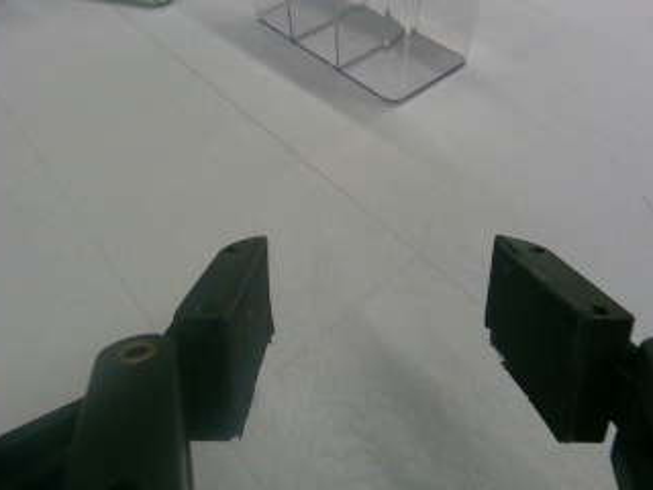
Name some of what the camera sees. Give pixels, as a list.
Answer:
- little clear box [364, 39]

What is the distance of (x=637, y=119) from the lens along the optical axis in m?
0.206

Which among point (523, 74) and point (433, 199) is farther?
point (523, 74)

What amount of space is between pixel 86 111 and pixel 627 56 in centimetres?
29.4

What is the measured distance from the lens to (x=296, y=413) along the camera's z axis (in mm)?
140

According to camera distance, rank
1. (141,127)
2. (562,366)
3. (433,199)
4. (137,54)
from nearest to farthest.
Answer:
(562,366)
(433,199)
(141,127)
(137,54)

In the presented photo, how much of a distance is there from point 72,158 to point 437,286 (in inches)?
7.19

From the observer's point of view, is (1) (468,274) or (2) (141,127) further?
(2) (141,127)

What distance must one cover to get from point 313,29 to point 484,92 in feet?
0.364

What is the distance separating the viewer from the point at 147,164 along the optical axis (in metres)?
0.212

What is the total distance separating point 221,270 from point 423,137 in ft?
0.490

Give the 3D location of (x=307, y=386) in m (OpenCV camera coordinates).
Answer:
(-0.006, 0.046, 0.145)

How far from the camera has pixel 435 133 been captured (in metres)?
0.210

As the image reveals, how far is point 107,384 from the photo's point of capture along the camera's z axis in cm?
6.1

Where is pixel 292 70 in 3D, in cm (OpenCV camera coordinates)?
(-1.9, -9.7, 24.8)

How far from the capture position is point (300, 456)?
0.437 ft

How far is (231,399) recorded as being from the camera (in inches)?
2.92

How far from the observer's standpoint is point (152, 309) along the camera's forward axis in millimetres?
167
